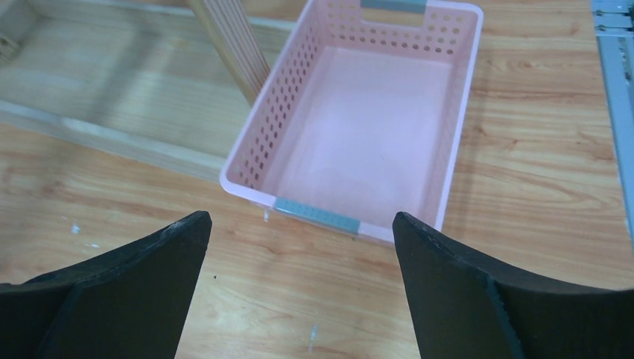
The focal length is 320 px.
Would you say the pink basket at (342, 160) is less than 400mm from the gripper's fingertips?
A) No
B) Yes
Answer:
B) Yes
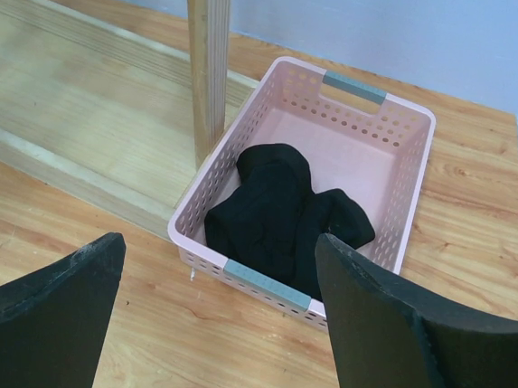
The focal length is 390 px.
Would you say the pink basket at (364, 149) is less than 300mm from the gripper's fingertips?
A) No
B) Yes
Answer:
A) No
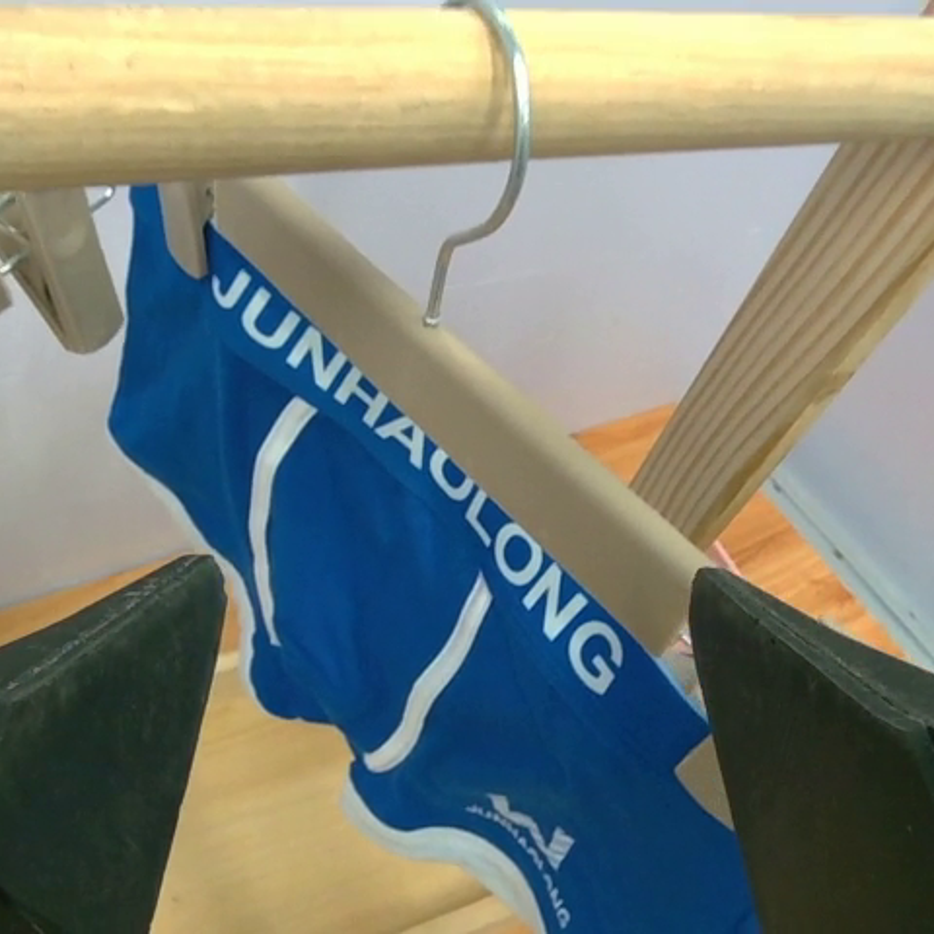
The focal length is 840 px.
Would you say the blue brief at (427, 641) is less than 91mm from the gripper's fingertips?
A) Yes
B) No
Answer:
B) No
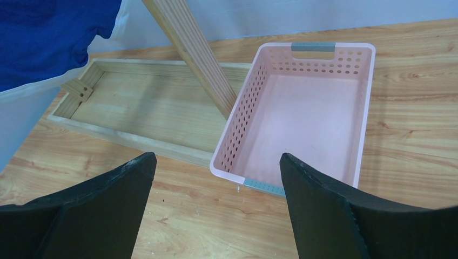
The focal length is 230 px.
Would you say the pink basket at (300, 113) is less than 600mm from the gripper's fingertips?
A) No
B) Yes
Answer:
B) Yes
